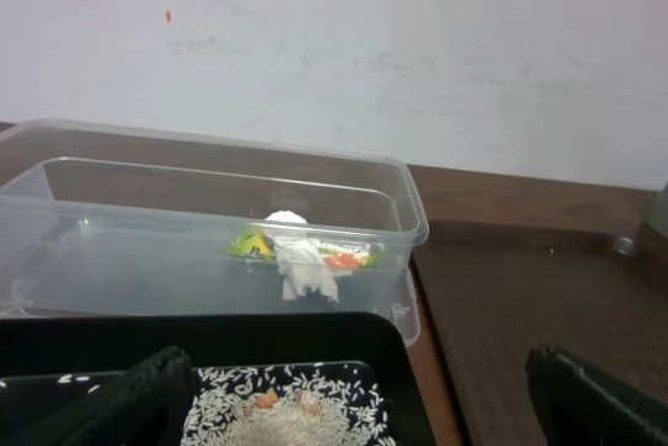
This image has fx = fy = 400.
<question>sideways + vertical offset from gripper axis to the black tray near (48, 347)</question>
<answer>left: 0.186 m, then down: 0.100 m</answer>
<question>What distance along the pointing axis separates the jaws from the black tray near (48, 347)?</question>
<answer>0.111 m</answer>
